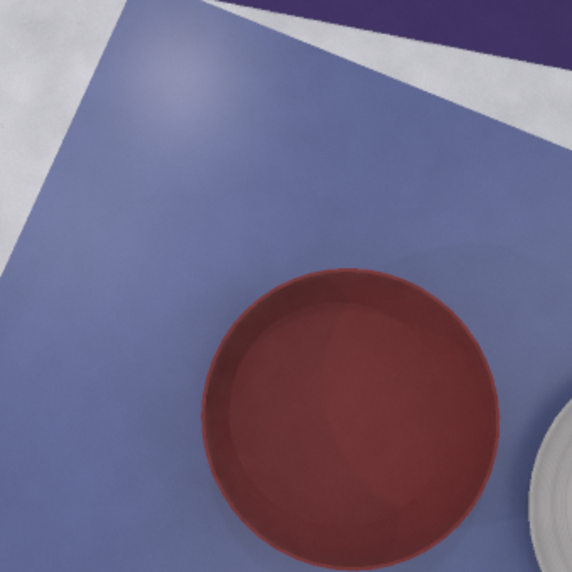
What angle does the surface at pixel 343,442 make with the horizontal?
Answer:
0°
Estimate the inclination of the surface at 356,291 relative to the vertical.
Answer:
29°
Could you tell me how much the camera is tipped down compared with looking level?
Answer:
82°
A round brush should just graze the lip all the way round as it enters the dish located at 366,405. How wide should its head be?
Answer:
5.2 inches
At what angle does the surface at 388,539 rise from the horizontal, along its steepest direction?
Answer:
66°
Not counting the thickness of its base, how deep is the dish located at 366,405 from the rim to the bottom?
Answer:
1.3 inches
